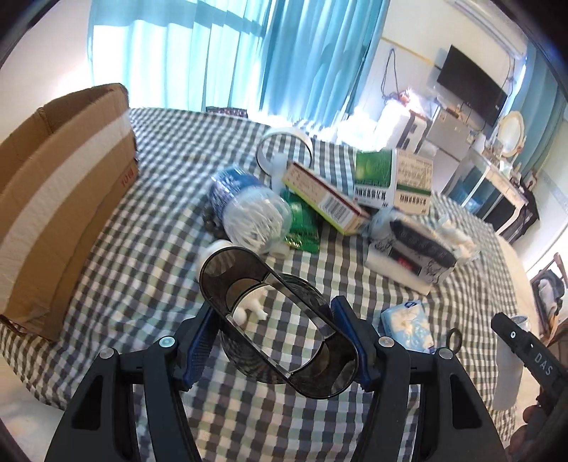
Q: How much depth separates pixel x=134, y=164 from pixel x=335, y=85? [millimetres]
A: ~1211 millimeters
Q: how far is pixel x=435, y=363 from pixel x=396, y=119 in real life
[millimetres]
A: ~1607 millimeters
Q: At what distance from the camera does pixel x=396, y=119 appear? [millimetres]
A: ~1148 millimeters
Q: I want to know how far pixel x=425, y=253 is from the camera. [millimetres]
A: ~215 millimeters
